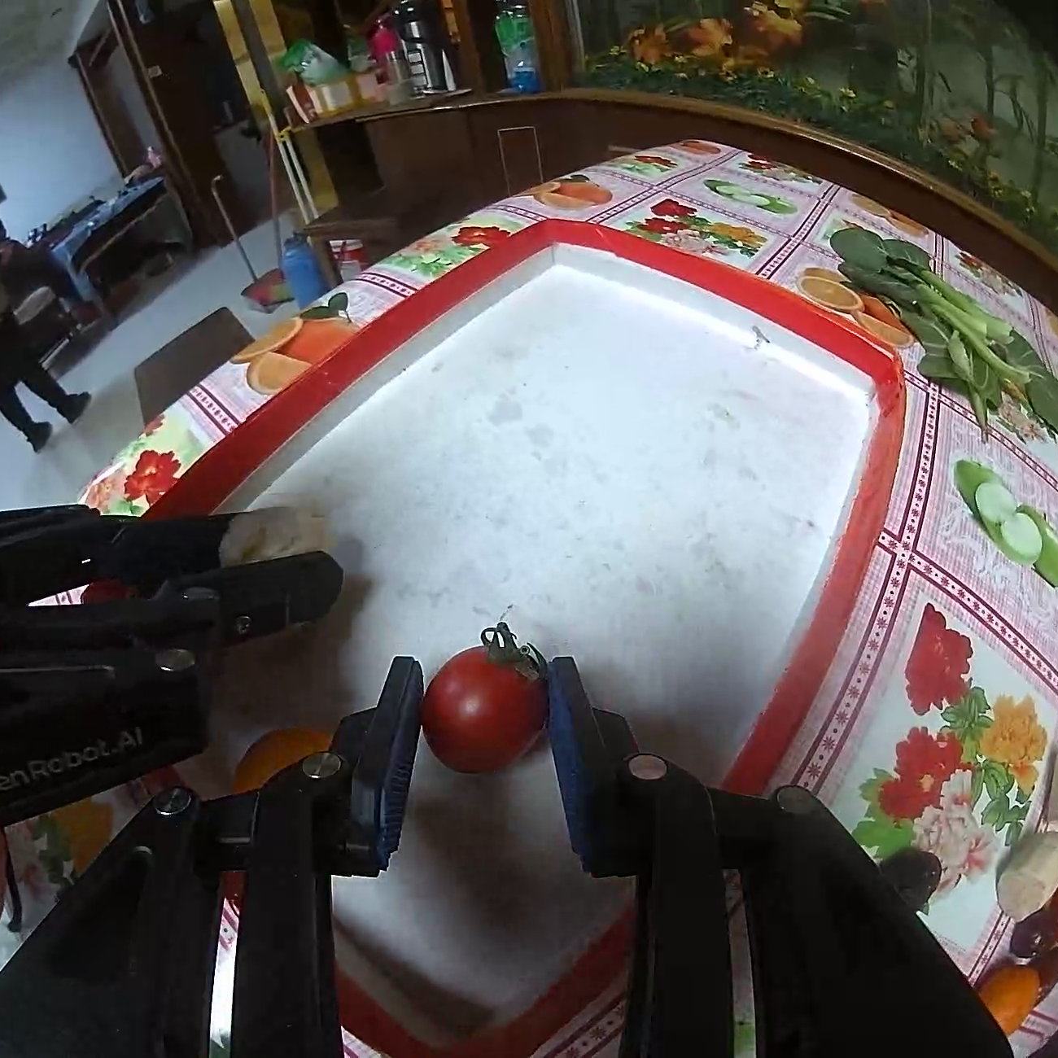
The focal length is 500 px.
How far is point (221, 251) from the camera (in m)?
2.57
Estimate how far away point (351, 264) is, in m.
1.30
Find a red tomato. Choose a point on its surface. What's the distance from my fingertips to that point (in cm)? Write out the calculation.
Where the fingertips would meet: at (480, 680), depth ≈ 12.9 cm
Red tomato: at (483, 706), depth ≈ 10.2 cm
Ahead = object depth - fingertip depth = 10.2 - 12.9 = -2.7 cm
Right of the fingertips ≈ 0.0 cm
Down from the fingertips ≈ -0.2 cm
Total distance = sqrt(ahead^2 + right^2 + down^2) = sqrt((-2.7)^2 + 0.0^2 + (-0.2)^2) = 2.7 cm
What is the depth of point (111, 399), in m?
1.82
